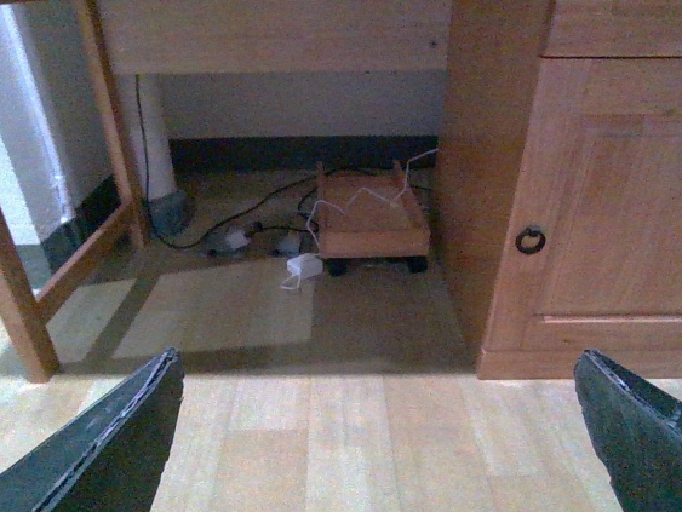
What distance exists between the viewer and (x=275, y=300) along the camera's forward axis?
1028mm

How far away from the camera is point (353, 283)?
3.554ft

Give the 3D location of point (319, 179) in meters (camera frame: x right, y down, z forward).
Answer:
(-0.057, -0.198, 1.258)

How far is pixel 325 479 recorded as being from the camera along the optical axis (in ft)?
2.226

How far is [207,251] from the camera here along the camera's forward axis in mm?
1206

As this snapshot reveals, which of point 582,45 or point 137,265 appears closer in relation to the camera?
point 582,45

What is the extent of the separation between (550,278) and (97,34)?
3.311 ft

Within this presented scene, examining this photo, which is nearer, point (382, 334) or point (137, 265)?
point (382, 334)

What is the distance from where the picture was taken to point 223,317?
38.65 inches

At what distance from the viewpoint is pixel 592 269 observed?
739 millimetres

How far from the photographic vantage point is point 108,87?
105.4cm

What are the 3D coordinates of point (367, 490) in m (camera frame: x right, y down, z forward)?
(0.037, 0.326, 0.664)

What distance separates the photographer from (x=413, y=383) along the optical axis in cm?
83.2

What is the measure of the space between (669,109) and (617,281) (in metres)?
0.264

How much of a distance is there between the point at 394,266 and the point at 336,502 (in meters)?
0.596

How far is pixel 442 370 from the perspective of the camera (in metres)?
0.856

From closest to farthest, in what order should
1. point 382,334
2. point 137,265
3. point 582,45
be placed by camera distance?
point 582,45 < point 382,334 < point 137,265

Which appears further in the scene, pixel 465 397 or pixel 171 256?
pixel 171 256

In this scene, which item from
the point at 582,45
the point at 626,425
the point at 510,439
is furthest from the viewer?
the point at 510,439

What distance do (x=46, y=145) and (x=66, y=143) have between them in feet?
0.141

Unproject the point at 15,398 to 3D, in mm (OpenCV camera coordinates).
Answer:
(-548, 241, 797)

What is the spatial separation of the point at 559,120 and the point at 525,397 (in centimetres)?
45.1

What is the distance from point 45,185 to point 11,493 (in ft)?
3.849
